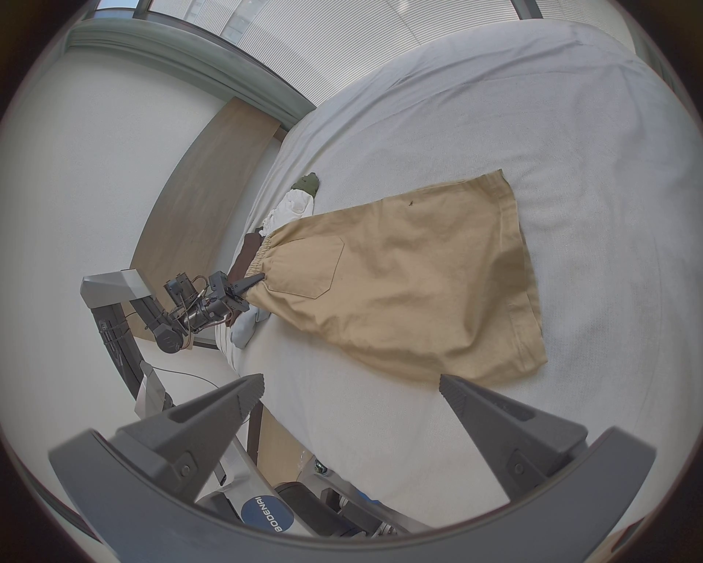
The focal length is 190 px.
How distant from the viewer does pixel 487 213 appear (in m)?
0.193

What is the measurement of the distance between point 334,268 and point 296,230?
0.144 m

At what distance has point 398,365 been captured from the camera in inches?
7.92

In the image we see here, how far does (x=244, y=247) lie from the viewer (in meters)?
0.637

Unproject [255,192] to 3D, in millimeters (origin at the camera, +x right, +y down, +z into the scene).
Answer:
(-570, -533, 989)

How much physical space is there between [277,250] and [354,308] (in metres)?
0.226

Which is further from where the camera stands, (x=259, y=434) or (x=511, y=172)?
(x=259, y=434)

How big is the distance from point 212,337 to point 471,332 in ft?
3.690

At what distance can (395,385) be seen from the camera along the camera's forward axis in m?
0.215

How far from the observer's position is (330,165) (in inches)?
19.31

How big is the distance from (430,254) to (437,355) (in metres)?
0.123

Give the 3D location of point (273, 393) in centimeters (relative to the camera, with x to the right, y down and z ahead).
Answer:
(-17.5, 25.1, 37.3)

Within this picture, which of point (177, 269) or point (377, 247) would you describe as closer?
point (377, 247)

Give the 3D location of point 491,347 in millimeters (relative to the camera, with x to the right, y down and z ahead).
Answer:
(139, 64, 156)

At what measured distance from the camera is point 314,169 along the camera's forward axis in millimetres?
553

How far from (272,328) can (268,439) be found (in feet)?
3.576

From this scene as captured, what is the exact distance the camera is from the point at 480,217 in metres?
0.198

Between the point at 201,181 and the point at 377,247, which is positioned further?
the point at 201,181

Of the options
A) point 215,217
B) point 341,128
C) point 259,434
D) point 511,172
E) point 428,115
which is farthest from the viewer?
point 259,434

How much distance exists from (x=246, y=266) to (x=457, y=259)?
586mm

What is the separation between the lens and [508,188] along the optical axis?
0.168 m

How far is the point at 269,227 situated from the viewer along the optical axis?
550 mm

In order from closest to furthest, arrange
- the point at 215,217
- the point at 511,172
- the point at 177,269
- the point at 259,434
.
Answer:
the point at 511,172
the point at 177,269
the point at 215,217
the point at 259,434
